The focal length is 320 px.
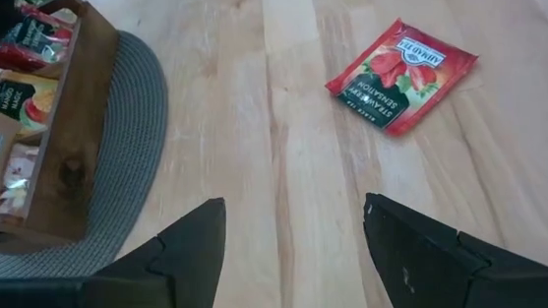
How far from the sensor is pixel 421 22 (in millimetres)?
235

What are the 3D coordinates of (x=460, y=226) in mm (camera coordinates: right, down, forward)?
(99, 39, 173)

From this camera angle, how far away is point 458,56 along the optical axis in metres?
0.209

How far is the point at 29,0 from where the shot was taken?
1.262 ft

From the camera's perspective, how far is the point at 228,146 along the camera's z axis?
247 millimetres

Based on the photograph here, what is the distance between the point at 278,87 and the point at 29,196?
20.3cm

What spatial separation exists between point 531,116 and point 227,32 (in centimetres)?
24.5

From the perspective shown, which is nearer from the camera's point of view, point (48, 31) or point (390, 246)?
point (390, 246)

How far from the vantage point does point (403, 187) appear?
19.1 centimetres

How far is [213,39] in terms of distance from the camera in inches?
12.07

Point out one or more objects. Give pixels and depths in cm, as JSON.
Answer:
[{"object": "red tea sachet", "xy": [399, 74], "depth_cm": 21.7}]

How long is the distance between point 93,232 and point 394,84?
257mm

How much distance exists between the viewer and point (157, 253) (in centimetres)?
6.5

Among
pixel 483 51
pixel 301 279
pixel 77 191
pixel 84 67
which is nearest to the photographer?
pixel 301 279

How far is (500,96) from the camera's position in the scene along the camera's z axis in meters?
0.194

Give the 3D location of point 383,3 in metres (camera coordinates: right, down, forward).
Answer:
(0.087, -0.121, 0.255)

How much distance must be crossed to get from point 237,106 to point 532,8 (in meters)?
0.213

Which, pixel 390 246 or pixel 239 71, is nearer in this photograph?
pixel 390 246
